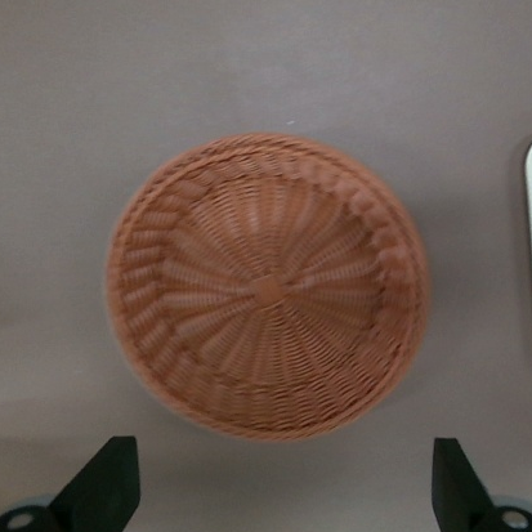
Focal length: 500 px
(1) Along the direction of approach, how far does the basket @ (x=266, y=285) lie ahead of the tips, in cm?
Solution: 33.3 cm
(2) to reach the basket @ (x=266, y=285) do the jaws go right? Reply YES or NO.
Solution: NO
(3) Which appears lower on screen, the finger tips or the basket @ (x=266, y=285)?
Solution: the finger tips
